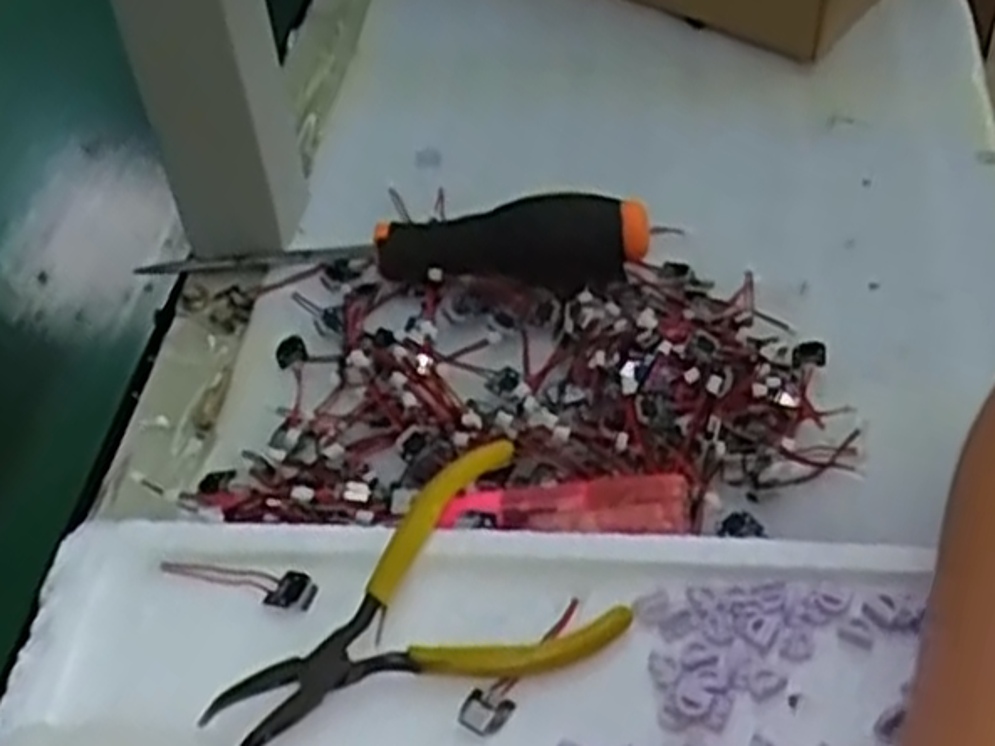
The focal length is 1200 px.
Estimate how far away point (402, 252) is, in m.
0.46
